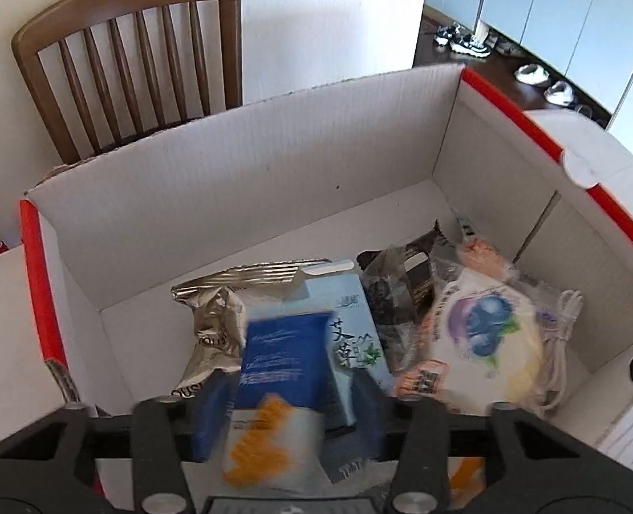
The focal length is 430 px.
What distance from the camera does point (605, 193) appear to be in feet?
0.650

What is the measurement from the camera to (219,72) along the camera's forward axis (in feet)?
2.802

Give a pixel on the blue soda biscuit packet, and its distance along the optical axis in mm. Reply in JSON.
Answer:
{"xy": [281, 359], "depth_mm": 153}

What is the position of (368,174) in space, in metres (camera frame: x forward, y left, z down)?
(0.295, -0.037, -0.058)

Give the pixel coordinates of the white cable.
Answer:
(560, 336)

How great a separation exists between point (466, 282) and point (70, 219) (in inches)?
7.66

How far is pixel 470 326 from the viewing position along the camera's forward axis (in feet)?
0.538

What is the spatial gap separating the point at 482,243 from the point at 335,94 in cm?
13.5

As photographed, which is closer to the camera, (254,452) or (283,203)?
(254,452)

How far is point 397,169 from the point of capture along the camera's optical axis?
308 mm

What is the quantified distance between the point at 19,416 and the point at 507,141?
1.162ft

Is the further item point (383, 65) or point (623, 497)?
point (383, 65)

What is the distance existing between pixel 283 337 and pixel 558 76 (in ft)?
7.872

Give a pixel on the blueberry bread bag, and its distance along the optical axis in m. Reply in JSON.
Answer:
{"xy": [483, 330], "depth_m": 0.162}

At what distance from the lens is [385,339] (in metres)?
0.203

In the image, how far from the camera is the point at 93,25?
25.53 inches

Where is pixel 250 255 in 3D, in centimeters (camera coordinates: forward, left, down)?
(28.5, 4.5, -0.1)

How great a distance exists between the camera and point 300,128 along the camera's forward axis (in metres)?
0.233

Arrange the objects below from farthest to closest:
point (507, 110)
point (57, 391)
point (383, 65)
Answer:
point (383, 65) → point (507, 110) → point (57, 391)

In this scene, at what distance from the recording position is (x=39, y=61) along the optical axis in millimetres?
611

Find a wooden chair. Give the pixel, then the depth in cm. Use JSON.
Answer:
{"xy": [136, 57], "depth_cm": 76.5}
